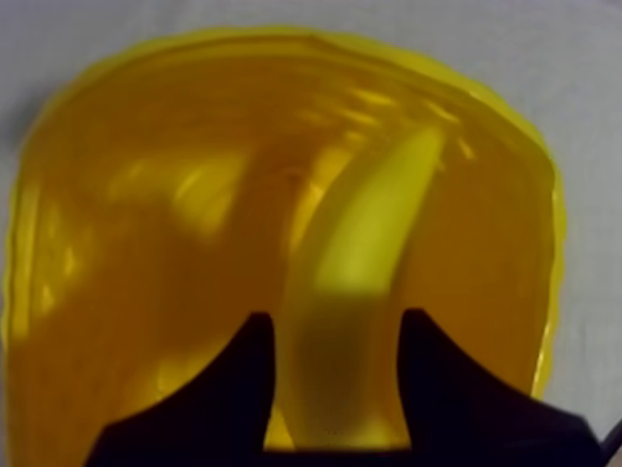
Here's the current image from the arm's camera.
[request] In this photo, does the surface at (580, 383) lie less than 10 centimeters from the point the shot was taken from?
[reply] no
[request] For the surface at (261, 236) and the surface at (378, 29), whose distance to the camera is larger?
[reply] the surface at (378, 29)
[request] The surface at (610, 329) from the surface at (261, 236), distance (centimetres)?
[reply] 22.5 centimeters
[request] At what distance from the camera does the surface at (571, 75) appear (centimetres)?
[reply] 27.3 centimeters
